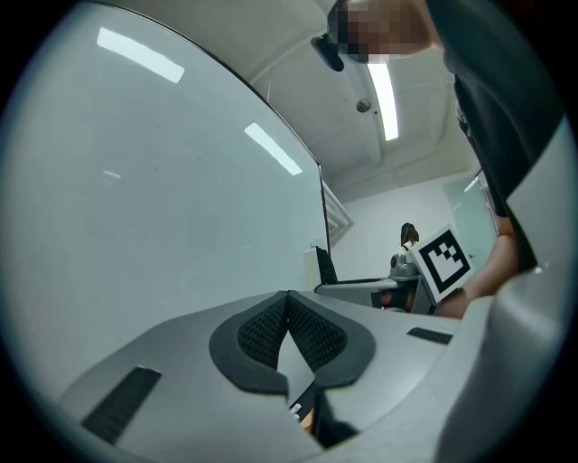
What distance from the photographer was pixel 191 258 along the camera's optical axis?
0.146 m

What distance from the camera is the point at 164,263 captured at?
0.391 ft

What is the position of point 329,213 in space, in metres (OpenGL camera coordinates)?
(0.642, 0.257, -2.120)

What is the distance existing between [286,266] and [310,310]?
23.0 centimetres

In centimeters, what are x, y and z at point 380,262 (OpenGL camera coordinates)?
(165.4, -59.2, -215.9)

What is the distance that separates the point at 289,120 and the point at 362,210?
7.154ft

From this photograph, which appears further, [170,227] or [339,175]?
[339,175]

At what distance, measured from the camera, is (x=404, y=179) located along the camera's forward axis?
87.12 inches

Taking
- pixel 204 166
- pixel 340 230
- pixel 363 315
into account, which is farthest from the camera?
pixel 340 230

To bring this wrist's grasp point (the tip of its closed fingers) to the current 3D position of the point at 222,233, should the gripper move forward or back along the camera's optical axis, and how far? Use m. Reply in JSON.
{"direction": "forward", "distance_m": 0.080}

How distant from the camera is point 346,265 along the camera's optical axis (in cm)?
254.0

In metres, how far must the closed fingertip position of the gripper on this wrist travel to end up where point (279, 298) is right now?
0.023

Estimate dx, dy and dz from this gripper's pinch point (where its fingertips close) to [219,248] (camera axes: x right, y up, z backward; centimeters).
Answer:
(-10.8, 2.7, -7.1)

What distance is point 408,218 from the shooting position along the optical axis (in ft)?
6.627

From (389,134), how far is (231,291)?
2.669 meters

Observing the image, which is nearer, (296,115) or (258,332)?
(258,332)

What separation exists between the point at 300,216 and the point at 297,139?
0.355m

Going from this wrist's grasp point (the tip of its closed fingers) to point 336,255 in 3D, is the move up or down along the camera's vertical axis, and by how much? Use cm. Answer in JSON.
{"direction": "down", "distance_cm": 48.0}

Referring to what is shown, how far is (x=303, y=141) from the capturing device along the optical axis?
7.237ft

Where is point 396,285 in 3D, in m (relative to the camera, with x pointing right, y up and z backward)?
(0.119, -0.061, -0.122)

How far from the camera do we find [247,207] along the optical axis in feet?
0.780

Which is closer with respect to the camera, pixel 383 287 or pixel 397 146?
pixel 383 287

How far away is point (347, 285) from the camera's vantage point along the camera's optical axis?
149 millimetres

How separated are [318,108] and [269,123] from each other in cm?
205.4

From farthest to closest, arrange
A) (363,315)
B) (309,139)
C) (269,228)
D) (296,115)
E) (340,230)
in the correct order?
1. (340,230)
2. (309,139)
3. (296,115)
4. (269,228)
5. (363,315)

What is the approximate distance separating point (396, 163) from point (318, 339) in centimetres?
363.2

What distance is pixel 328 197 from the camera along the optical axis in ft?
5.414
